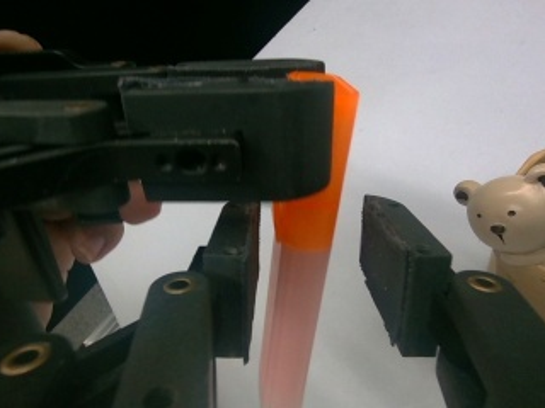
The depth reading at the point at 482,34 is 31.0cm.
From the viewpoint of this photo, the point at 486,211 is 11.8cm away.
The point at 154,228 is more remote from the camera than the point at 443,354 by 30.8cm.
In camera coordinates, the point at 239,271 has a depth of 8.4cm.
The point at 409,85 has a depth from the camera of 31.8cm.
